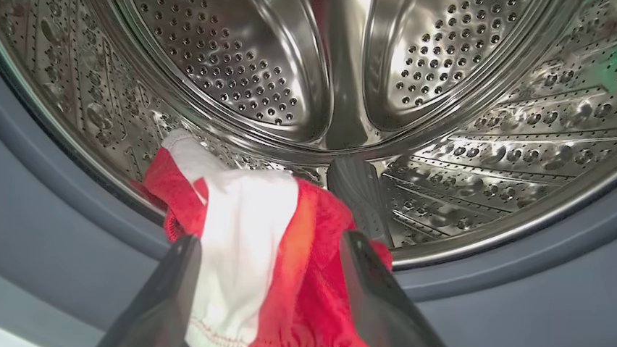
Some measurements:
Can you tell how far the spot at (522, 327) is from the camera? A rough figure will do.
17 cm
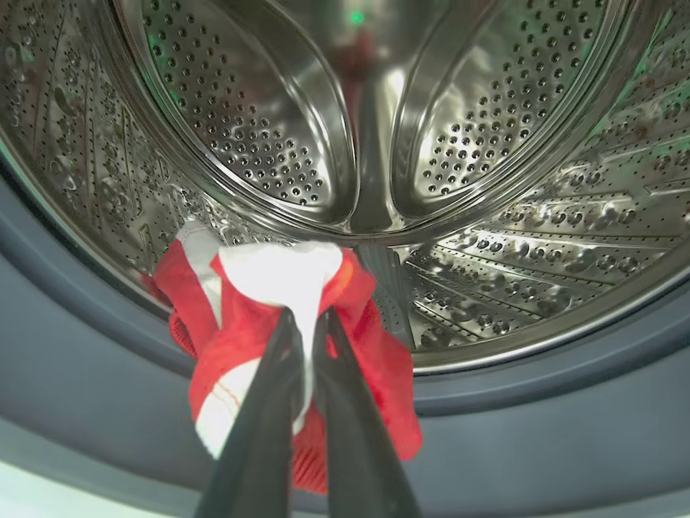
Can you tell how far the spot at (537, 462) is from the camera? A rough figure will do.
16 cm
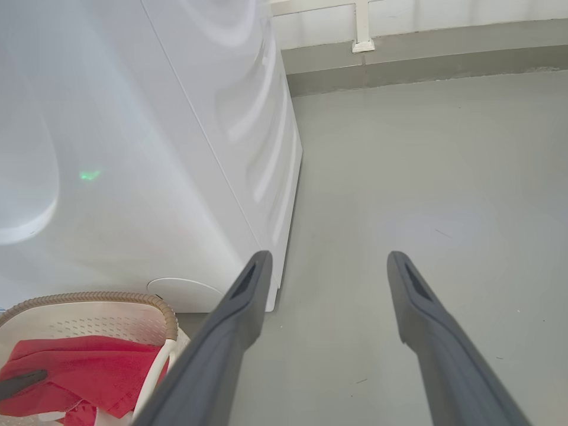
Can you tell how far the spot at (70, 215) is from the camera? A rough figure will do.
29 cm
